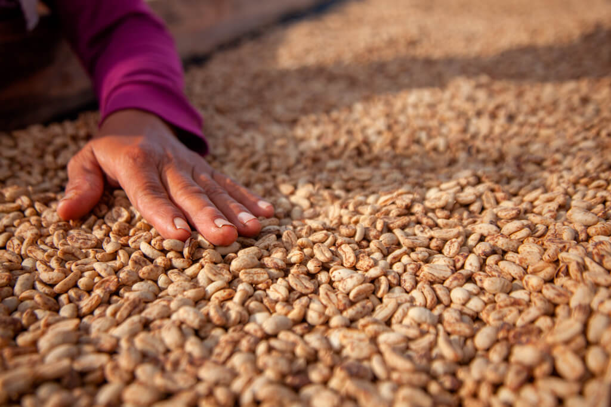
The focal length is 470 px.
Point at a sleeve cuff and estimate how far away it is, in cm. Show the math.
Position in the image: (161, 109)
Edge pixels: (113, 90), (205, 138)
Span in pixels = √((205 − 113)² + (138 − 90)²) = 104 px
True span ≈ 8.0 cm
Depth = focal length × true span / span in pixels = 470 × 8.0 / 104 = 36.2 cm
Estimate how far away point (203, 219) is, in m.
0.27
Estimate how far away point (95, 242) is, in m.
0.28
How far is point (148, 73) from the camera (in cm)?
37.9
